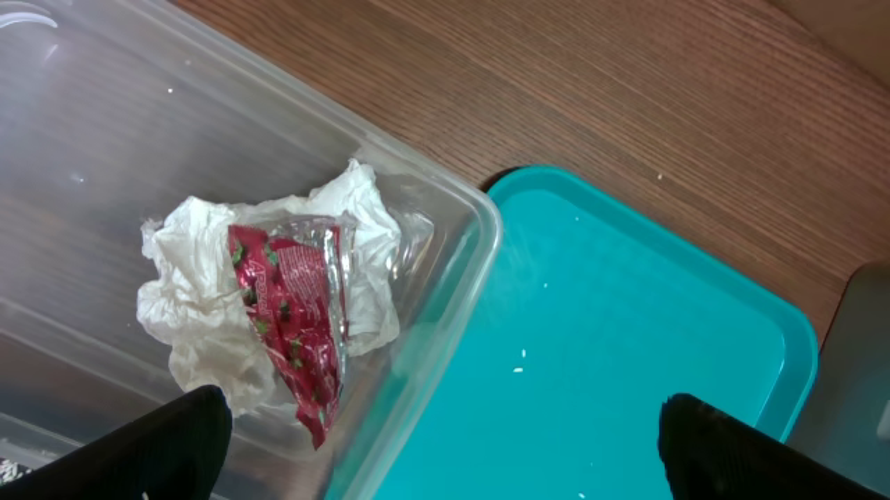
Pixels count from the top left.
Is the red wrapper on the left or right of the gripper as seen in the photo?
My answer: left.
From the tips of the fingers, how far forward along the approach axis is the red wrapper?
Around 0.139 m forward.
